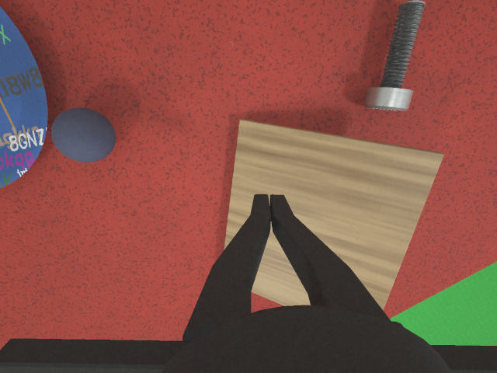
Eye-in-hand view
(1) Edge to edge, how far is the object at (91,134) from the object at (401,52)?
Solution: 19.1 centimetres.
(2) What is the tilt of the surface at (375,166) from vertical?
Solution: 66 deg.
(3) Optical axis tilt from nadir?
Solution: 19 deg.
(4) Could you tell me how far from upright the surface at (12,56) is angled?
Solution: 66 deg.
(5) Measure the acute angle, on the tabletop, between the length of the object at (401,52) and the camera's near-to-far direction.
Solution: 10 deg.
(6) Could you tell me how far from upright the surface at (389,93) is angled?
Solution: 62 deg.
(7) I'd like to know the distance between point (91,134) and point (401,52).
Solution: 22.0 centimetres.
